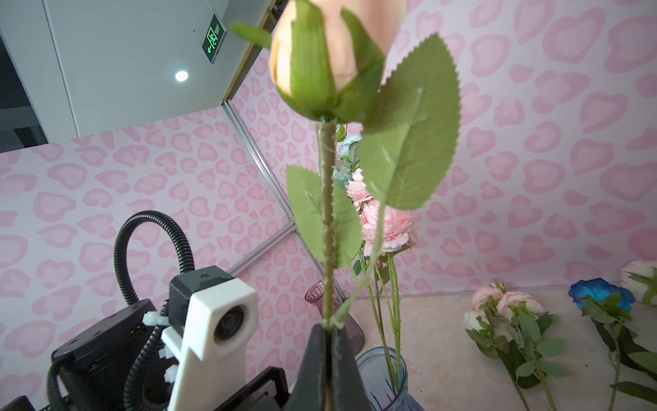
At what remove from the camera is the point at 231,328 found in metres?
0.131

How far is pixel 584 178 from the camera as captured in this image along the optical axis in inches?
17.80

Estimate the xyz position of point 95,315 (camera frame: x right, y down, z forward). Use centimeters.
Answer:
(-59.0, 26.0, 58.5)

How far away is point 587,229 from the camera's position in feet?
1.570

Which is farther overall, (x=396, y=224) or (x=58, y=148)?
(x=58, y=148)

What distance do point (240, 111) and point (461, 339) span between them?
1043 mm

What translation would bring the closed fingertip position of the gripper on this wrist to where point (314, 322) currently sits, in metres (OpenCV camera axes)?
(-0.048, 0.403, 0.873)

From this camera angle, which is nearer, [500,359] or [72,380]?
[72,380]

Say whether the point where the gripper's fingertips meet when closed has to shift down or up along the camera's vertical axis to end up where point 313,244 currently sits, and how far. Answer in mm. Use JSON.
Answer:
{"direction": "up", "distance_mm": 36}

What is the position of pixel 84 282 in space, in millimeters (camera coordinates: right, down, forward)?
(-622, 180, 589)

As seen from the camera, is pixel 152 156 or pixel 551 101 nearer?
pixel 551 101

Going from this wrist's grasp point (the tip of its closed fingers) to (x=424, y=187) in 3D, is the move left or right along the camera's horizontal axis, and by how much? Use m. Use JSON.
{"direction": "right", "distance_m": 0.035}

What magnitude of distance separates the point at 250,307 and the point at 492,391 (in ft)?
1.730

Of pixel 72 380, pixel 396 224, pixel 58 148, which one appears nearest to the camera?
pixel 72 380

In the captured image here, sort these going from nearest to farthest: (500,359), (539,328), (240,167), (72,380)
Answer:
(72,380)
(539,328)
(500,359)
(240,167)

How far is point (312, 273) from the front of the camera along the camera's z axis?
102.3 centimetres

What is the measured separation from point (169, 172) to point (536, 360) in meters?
1.037

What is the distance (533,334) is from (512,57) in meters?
0.489

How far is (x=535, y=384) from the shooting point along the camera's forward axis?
0.394 m

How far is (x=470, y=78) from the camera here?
497mm

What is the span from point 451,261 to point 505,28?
534 mm

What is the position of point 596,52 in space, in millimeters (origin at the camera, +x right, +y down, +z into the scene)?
(454, -242, 385)

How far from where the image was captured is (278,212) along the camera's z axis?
3.272 feet

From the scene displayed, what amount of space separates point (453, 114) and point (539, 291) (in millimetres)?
696

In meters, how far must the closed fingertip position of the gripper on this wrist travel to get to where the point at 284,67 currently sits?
0.095

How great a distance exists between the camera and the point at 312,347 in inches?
3.10

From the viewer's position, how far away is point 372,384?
0.352m
